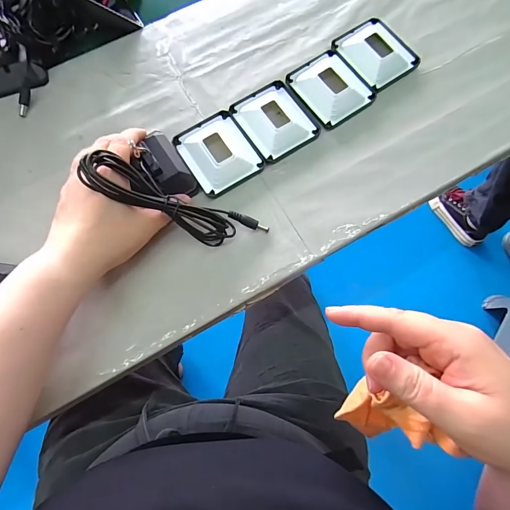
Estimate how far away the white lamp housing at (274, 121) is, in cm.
35.0
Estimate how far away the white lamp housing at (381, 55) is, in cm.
36.9
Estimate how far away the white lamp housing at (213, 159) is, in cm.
33.9
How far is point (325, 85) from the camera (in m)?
0.348
